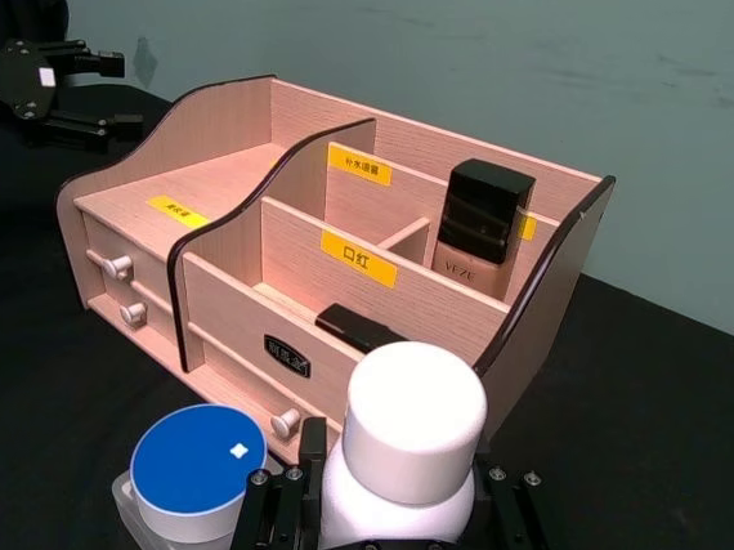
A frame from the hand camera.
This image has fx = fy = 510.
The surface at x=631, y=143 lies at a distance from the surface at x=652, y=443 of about 9.5 inches.
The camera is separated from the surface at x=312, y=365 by 9.1 inches.
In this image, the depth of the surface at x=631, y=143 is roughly 16.3 inches.
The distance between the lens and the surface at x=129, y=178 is 13.5 inches.
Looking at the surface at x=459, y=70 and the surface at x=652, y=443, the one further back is the surface at x=459, y=70.
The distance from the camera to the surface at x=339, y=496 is 5.1 inches.
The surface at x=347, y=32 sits 21.3 inches from the camera.
